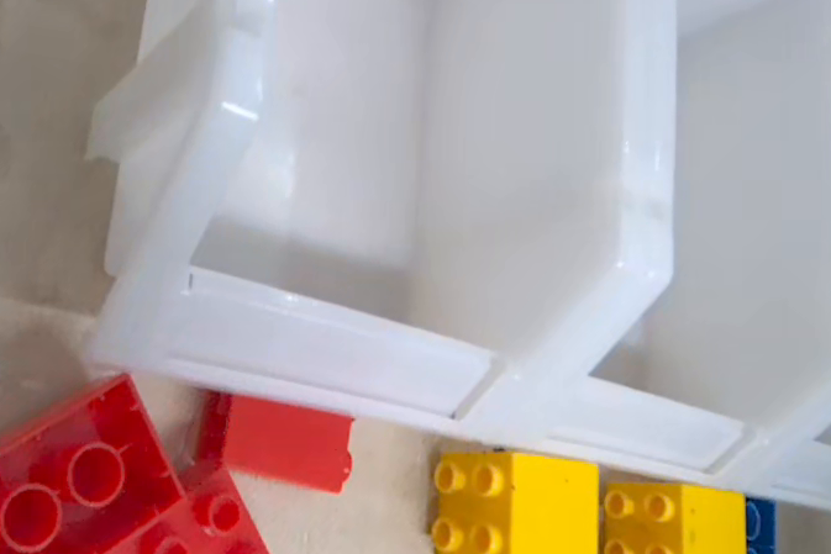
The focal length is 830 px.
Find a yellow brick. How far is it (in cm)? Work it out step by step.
Pixel: (515, 500)
Edge pixels: (437, 509), (595, 515)
Size in the image = sqrt((595 - 437)^2 + (515 - 509)^2) = 158 px
True size ≈ 4.7 cm
Distance = focal length * true size / size in the image = 830 * 4.7 / 158 = 24.7 cm
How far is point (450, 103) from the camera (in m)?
0.263
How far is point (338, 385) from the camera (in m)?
0.201
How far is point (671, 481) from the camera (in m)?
0.300
